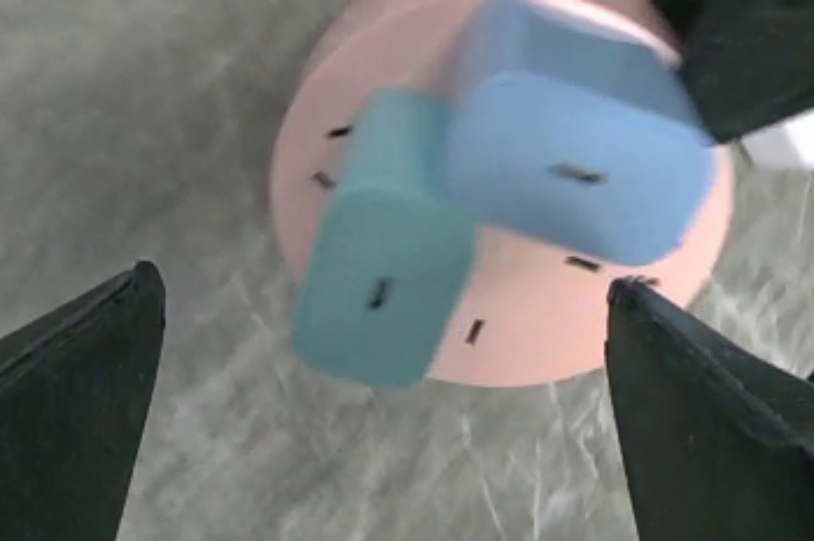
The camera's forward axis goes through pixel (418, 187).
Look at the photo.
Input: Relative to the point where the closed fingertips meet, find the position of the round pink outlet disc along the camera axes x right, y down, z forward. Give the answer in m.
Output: [0.029, 0.011, 0.046]
